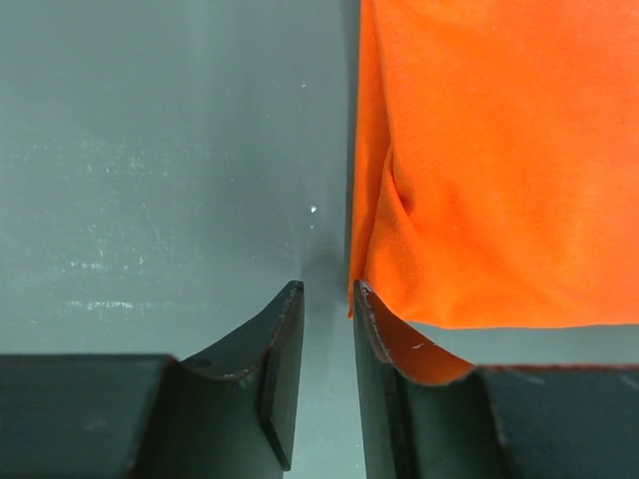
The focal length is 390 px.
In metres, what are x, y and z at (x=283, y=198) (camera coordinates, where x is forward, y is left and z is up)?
(0.149, 0.016, 0.016)

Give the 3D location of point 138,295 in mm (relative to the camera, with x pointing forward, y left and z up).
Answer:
(154, 74, -22)

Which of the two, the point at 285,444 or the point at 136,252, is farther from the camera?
the point at 136,252

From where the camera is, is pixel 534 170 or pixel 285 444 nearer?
pixel 285 444

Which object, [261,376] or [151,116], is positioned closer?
[261,376]

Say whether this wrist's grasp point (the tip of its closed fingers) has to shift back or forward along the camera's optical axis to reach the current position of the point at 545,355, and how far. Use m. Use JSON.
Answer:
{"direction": "forward", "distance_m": 0.029}

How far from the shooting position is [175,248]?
151 mm

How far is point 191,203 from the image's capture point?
0.147 meters

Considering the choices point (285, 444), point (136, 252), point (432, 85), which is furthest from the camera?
point (136, 252)

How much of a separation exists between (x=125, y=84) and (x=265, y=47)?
0.050 m

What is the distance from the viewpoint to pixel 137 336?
158mm

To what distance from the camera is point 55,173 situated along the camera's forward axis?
139mm

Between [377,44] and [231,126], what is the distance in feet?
0.192

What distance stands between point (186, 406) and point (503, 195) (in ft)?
0.438

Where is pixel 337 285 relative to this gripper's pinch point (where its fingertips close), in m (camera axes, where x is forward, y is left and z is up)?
(0.011, -0.005, 0.000)

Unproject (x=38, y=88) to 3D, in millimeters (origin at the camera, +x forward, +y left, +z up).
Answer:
(132, 98, 52)

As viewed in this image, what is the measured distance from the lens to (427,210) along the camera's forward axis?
139mm

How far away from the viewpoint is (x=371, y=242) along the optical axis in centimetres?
14.7

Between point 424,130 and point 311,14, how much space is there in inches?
2.22

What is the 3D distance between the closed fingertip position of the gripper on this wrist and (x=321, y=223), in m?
0.026

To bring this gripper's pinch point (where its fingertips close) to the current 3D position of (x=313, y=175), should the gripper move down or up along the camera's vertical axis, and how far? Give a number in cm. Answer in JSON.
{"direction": "up", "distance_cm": 4.4}

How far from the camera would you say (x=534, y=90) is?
13.6 cm

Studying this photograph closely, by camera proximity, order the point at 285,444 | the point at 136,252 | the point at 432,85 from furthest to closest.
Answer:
the point at 136,252, the point at 432,85, the point at 285,444

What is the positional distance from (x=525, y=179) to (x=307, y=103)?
84 mm

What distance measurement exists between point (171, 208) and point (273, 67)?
0.209ft

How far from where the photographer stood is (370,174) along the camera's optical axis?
0.143 meters

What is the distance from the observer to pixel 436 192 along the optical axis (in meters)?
0.136
